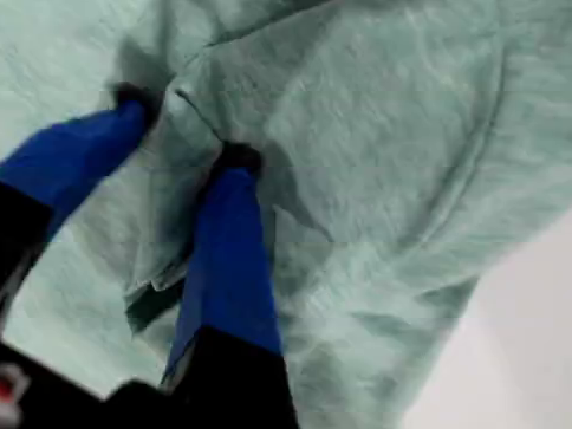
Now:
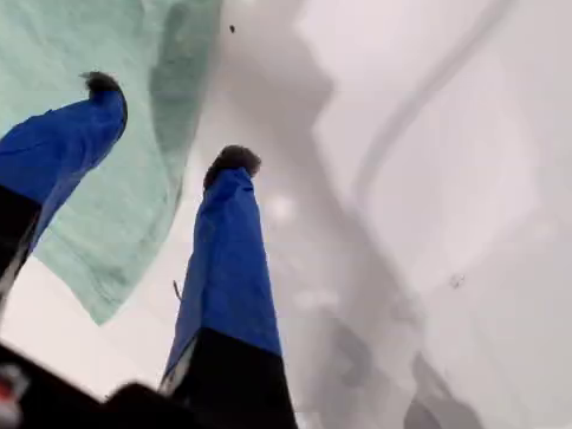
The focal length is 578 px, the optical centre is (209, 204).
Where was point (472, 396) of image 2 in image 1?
out of view
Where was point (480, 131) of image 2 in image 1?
out of view
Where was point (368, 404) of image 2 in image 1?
out of view
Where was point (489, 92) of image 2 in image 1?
out of view
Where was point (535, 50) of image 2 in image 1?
out of view
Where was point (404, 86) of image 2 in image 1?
out of view
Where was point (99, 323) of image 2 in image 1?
out of view
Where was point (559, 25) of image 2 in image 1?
out of view
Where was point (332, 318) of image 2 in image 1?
out of view
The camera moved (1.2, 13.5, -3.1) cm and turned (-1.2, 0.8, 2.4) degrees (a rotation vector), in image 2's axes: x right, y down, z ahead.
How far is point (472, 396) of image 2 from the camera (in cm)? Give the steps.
Same point in image 1: out of view, so can't triangulate
Depth by eye ≈ 25.8 cm
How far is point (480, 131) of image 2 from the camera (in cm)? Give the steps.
Same point in image 1: out of view, so can't triangulate
Depth by eye ≈ 21.2 cm
